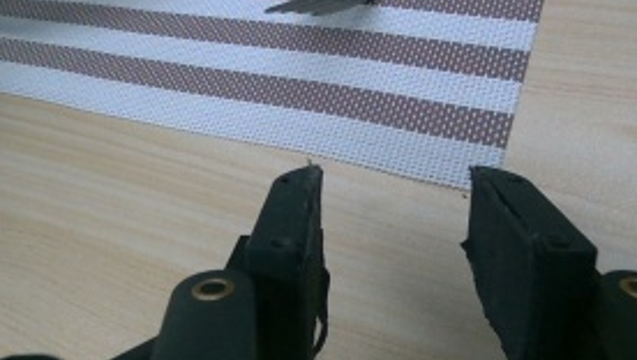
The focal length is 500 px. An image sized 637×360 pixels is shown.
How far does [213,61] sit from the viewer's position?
0.608ft

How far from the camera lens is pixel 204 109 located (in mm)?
177

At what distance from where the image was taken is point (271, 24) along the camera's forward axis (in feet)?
0.60

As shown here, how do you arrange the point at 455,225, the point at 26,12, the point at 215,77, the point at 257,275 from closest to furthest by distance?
the point at 257,275 < the point at 455,225 < the point at 215,77 < the point at 26,12

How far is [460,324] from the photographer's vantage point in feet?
0.41

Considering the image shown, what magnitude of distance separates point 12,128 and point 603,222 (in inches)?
8.24

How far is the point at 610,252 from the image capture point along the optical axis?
12.0 cm

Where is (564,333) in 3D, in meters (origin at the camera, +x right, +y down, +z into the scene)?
(0.035, 0.022, 0.069)

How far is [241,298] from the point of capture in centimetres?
6.9

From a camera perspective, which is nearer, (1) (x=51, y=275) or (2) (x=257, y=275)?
(2) (x=257, y=275)

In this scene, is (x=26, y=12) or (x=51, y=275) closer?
(x=51, y=275)

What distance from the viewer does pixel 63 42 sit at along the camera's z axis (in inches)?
8.46

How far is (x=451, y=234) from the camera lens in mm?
134

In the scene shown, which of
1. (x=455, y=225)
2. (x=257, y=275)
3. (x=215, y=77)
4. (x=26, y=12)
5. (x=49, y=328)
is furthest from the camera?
(x=26, y=12)

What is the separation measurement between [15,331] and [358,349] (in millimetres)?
110

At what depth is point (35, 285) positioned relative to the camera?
168 millimetres

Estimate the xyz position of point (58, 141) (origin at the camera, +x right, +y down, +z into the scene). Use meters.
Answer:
(-0.096, -0.014, 0.191)

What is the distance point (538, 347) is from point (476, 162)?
76 mm

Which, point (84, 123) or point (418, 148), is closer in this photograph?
point (418, 148)

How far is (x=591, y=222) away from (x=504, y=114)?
39mm

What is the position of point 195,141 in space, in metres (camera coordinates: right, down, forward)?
(-0.041, -0.013, 0.173)

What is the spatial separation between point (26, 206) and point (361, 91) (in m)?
0.12

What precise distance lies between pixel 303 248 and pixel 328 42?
11.4 centimetres
